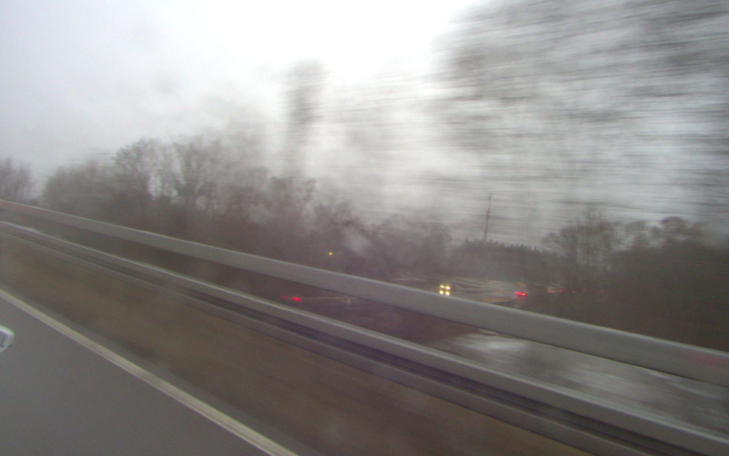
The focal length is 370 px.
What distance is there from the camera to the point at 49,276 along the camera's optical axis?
7.21 m

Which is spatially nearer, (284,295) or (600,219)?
(600,219)

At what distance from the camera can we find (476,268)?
653cm

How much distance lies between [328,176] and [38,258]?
624 cm

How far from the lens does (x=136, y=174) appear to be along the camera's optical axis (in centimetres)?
1452

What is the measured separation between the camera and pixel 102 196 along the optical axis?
44.4 ft

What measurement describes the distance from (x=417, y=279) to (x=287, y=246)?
2954 millimetres

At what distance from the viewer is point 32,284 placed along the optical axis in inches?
244

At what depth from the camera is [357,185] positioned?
8112mm

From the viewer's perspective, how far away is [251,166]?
36.1ft

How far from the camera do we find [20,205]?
8.18 meters

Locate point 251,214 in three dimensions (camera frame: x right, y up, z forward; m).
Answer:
(-2.96, 0.58, 9.65)

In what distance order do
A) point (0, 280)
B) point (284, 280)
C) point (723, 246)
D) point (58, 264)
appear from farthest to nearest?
point (58, 264), point (0, 280), point (723, 246), point (284, 280)

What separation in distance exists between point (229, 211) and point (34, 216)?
4387mm

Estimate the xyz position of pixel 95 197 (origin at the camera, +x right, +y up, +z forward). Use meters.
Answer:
(-9.67, 1.41, 13.40)

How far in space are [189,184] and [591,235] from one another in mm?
11120

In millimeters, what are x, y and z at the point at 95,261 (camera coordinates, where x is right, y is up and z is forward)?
(-4160, -339, 5766)

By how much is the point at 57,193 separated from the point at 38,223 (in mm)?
7198

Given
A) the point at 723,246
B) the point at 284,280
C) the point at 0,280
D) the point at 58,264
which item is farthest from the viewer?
the point at 58,264

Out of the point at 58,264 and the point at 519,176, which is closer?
the point at 519,176

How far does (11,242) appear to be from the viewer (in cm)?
809

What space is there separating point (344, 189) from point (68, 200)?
39.7 ft

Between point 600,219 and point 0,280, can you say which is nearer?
point 600,219
